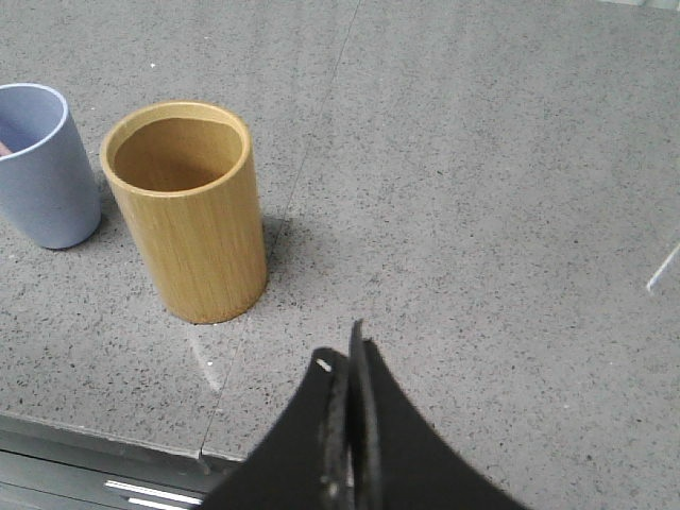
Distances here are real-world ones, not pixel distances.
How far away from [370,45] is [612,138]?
27.4 cm

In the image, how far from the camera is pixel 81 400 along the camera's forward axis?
33.3 centimetres

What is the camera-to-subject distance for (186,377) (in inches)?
13.58

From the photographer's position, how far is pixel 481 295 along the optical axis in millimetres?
390

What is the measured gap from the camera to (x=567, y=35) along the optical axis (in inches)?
24.34

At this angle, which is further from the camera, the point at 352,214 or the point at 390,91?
the point at 390,91

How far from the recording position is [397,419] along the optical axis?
82 mm

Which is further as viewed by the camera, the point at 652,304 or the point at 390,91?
the point at 390,91

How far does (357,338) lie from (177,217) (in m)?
0.192

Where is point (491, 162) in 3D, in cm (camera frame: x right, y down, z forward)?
(14.2, -7.4, 48.1)

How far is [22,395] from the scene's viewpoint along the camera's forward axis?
33.5cm

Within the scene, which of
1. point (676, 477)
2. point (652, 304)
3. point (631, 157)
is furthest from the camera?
point (631, 157)

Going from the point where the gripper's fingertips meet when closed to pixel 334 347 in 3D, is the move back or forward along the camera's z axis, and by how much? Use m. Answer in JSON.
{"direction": "forward", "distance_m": 0.245}

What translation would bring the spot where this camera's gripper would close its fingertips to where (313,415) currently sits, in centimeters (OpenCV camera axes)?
(-0.7, -0.4, -3.3)

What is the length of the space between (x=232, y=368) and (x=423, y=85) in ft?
1.180

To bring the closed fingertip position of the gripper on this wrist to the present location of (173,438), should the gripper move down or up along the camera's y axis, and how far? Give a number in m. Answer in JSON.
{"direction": "down", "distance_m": 0.087}

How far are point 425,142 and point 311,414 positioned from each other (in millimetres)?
439

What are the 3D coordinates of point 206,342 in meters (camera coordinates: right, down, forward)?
(-0.089, 0.069, 0.361)

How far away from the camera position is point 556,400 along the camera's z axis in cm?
34.2

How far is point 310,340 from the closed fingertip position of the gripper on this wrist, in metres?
0.251

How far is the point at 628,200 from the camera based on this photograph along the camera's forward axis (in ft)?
1.491

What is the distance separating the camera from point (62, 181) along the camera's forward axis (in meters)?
0.353

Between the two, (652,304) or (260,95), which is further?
(260,95)

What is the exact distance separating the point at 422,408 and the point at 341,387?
10.25 inches

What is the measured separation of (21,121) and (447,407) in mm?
355

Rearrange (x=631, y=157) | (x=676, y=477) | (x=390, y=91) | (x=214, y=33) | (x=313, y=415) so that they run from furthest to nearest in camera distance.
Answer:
(x=214, y=33), (x=390, y=91), (x=631, y=157), (x=676, y=477), (x=313, y=415)

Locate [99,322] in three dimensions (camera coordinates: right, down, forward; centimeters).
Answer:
(-16.6, 5.6, 36.8)
